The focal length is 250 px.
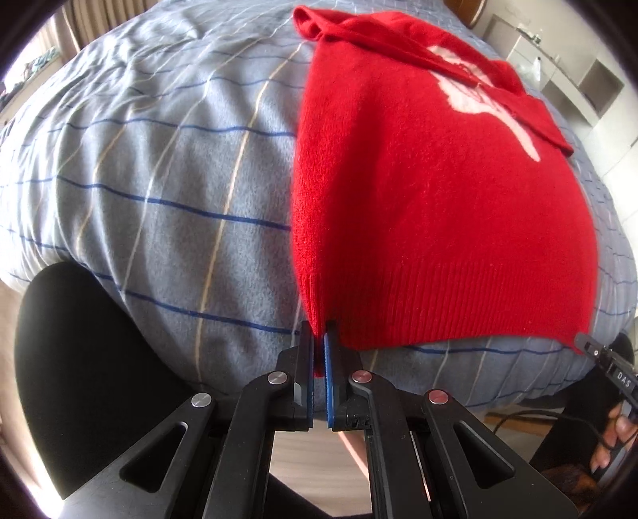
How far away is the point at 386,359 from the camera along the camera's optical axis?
0.12 m

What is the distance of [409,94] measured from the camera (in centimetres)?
13.8

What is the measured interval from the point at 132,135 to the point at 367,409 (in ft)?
0.62

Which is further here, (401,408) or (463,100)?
(463,100)

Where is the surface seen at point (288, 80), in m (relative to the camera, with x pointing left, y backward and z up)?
(0.019, -0.137, 0.131)

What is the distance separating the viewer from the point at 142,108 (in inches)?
4.69

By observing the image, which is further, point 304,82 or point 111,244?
point 304,82

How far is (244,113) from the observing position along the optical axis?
12.1 centimetres

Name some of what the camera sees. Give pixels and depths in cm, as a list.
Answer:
- small red knit sweater (431, 208): 11.8 cm
- grey-blue quilt (167, 191): 10.7 cm

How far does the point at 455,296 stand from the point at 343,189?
8.3 cm

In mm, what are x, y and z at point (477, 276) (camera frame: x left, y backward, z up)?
(-92, -118, -6)

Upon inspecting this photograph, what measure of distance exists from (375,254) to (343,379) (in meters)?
0.06

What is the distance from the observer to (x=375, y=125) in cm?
12.3

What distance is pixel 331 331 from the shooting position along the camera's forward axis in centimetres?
10.1

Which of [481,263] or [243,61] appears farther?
[243,61]

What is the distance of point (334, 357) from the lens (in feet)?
0.28

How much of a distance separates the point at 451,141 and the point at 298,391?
6.33 inches

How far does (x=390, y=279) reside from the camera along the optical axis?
117 millimetres
